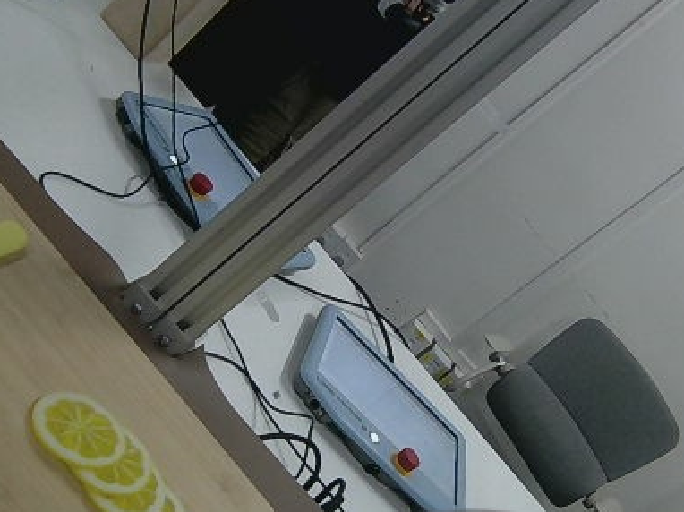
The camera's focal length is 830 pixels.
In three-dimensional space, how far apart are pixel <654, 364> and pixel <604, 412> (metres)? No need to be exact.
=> It's about 0.34 m.
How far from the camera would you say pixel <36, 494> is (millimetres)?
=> 463 mm from the camera.
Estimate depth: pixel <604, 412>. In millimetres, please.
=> Around 2284 mm.
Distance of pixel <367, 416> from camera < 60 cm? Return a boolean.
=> false
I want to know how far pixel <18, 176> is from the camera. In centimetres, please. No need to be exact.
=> Close to 67 cm.
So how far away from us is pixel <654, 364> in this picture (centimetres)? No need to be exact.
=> The depth is 251 cm.
